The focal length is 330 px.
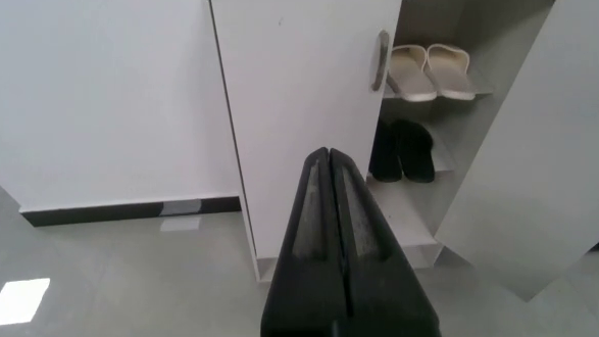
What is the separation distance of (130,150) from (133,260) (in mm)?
331

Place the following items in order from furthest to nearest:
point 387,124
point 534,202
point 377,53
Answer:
point 387,124 > point 534,202 > point 377,53

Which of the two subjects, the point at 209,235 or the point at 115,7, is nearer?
the point at 115,7

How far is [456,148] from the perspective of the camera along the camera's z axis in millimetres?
758

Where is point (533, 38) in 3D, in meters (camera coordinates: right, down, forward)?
(0.356, -0.198, 0.507)

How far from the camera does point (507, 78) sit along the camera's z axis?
57.1 centimetres

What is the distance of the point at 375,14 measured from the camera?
1.407ft

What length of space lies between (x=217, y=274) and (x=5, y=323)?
53.4 cm

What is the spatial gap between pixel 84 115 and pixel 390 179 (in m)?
0.724

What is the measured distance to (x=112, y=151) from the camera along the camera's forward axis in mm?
881

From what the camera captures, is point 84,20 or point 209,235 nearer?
point 84,20

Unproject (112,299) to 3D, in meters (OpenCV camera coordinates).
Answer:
(-0.500, 0.351, 0.895)

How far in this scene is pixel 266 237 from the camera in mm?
751

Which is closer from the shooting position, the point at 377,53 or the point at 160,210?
the point at 377,53

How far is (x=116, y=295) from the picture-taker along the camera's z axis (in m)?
0.904

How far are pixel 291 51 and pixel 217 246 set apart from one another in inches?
28.60

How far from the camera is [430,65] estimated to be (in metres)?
0.639

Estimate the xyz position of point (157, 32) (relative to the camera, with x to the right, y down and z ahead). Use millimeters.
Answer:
(-287, -276, 683)

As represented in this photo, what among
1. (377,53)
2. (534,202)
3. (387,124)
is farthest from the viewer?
(387,124)

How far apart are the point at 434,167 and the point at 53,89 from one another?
0.860 metres

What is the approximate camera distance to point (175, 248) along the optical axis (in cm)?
100.7

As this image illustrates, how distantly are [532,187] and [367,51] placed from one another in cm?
40.7

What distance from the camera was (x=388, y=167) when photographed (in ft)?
2.429
